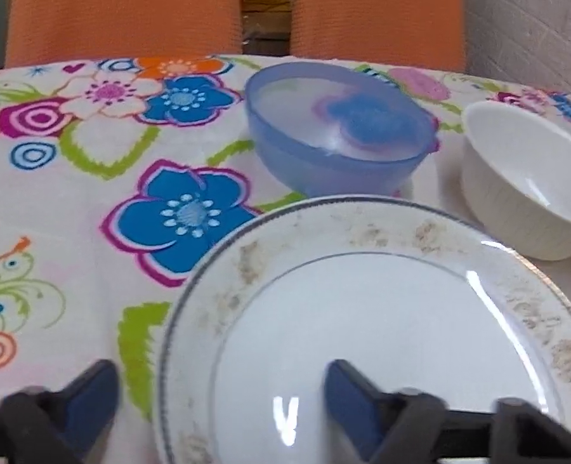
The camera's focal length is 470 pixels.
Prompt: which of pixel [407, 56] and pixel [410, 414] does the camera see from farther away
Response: Pixel [407, 56].

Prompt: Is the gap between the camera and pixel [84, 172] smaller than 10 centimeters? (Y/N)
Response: N.

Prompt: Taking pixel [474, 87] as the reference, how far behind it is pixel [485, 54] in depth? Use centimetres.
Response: 56.5 centimeters.

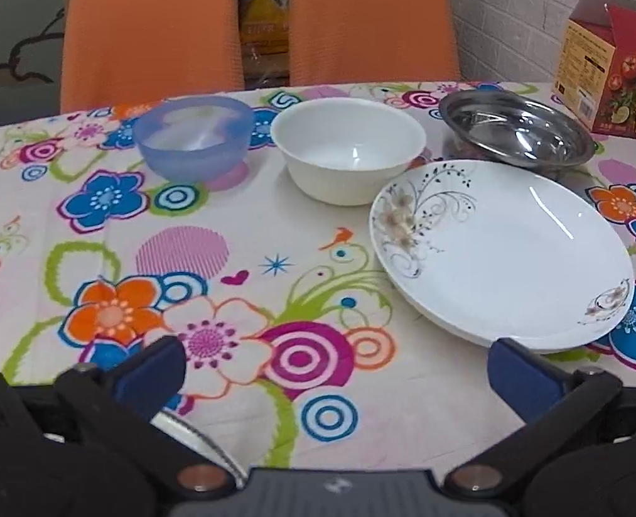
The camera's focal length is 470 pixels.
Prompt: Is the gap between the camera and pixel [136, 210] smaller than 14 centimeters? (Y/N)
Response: N.

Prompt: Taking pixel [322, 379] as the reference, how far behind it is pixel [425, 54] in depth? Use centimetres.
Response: 68.5 centimeters.

